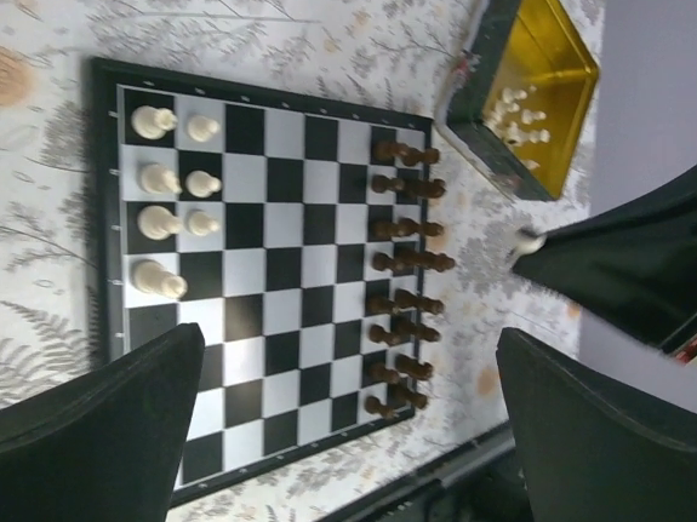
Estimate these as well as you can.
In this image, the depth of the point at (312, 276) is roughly 39.6 cm.
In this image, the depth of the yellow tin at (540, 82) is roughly 58.9 cm.
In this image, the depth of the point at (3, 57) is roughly 27.0 cm.
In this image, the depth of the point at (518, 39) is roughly 53.7 cm.
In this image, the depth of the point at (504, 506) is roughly 56.8 cm.
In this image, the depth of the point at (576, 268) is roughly 24.2 cm.
